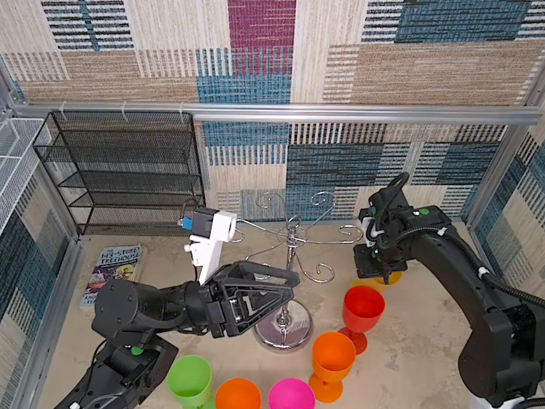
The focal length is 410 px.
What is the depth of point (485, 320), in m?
0.519
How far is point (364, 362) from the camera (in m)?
0.958
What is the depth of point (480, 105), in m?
0.998
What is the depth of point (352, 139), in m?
1.077
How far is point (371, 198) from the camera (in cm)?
78.6
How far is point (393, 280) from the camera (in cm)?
92.7
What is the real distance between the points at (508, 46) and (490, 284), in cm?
63.2
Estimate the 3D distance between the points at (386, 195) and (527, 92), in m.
0.526
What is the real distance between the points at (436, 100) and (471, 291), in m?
0.617
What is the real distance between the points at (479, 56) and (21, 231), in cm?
112.2
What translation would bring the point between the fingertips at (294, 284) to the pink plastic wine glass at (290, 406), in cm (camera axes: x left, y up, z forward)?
-1.9, -24.9, 30.0
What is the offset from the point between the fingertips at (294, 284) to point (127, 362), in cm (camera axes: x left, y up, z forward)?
20.5, -9.7, 1.6
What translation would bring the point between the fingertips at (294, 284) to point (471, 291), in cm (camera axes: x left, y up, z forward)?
-24.8, -1.3, 6.9
